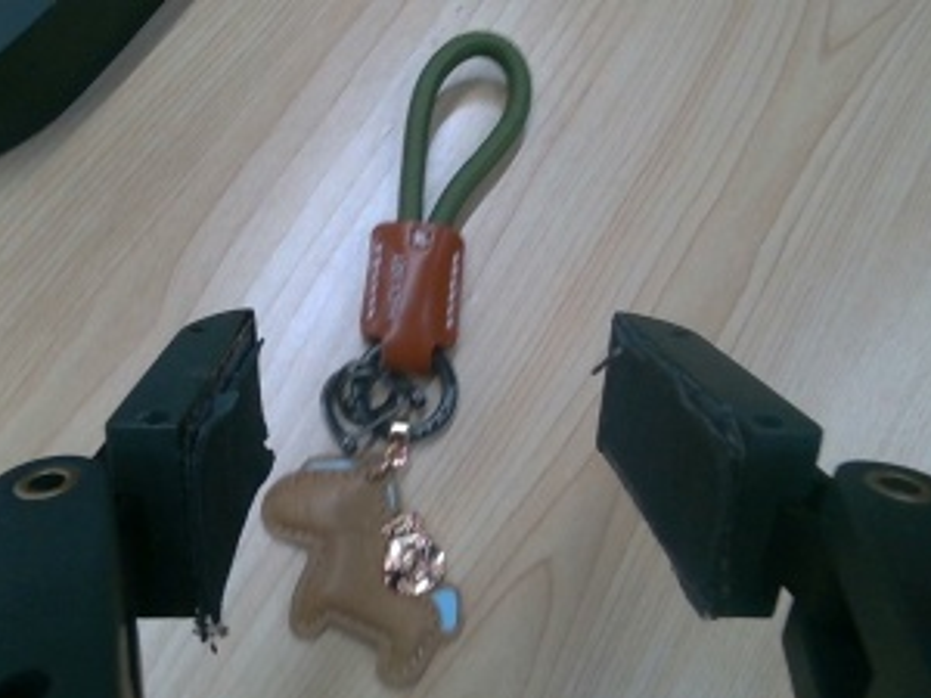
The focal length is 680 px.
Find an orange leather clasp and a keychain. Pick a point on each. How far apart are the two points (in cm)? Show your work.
Orange leather clasp: pixel (417, 252), depth ≈ 17.7 cm
Keychain: pixel (373, 590), depth ≈ 16.3 cm
Offset in the image plane ≈ 8.5 cm
Depth offset = 17.7 − 16.3 = 1.4 cm
Total distance = √(offset in the image plane² + depth offset²) = √(8.5² + 1.4²) = 8.6 cm
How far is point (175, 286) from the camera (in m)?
0.188
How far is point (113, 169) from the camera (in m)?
0.196
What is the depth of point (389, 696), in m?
0.162
